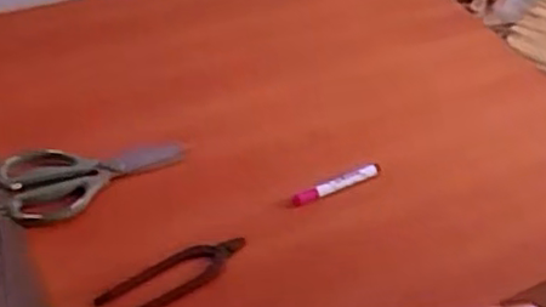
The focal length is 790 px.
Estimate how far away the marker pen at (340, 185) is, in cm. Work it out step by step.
Opposite edges: (290, 203), (379, 167)
True size parallel to the image plane ≈ 10.5 cm
Apparent size = √((379 − 290)² + (203 − 167)²) = 96 px
Distance from the camera = focal length × true size ÷ apparent size = 790 × 10.5 ÷ 96 = 86.4 cm
